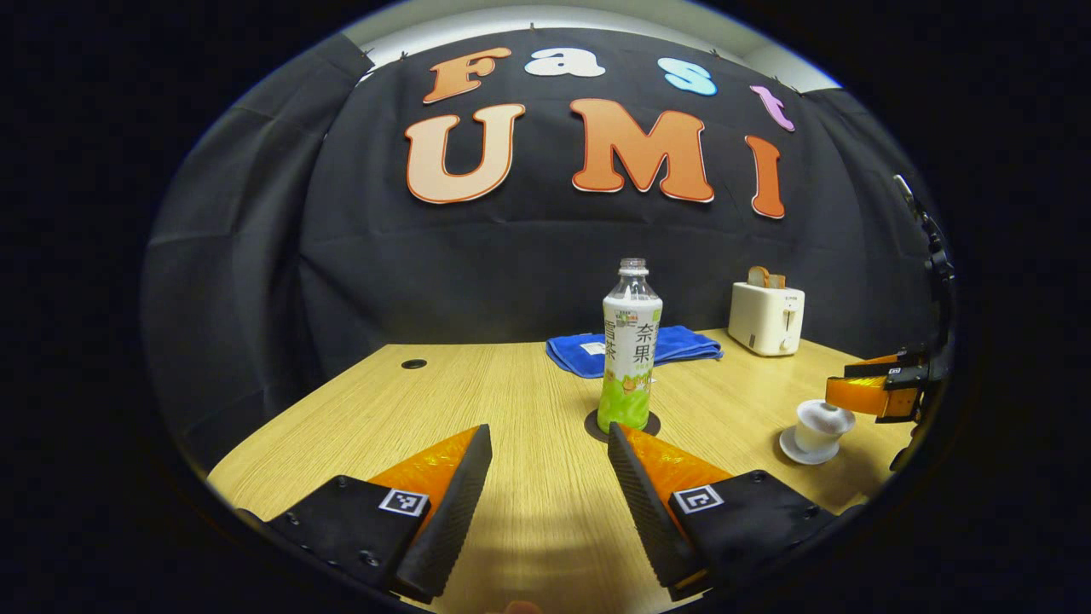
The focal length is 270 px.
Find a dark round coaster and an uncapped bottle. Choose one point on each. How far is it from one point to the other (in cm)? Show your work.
Dark round coaster: pixel (592, 426), depth ≈ 30.7 cm
Uncapped bottle: pixel (632, 347), depth ≈ 25.4 cm
Gap across the image ≈ 12.5 cm
Depth gap = 30.7 - 25.4 = 5.3 cm
Straight-line distance = √(gap across the image² + depth gap²) = √(12.5² + 5.3²) = 13.6 cm
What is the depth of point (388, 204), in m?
0.52
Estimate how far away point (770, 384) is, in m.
0.34
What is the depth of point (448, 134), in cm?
48.9
